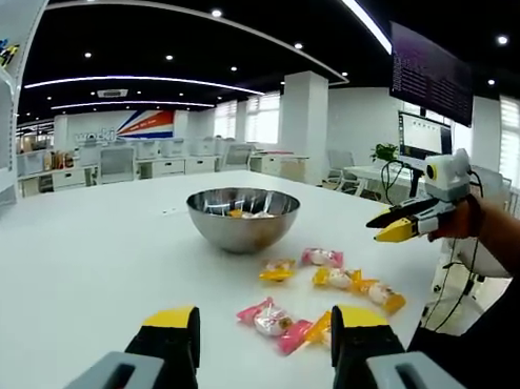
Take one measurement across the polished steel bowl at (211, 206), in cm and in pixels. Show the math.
Real size ≈ 15.6 cm
Edges: (193, 220), (294, 220)
Size in pixels = 294 − 193 = 101 px
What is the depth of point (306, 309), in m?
0.249
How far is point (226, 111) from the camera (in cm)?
615.1
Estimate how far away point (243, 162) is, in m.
3.007
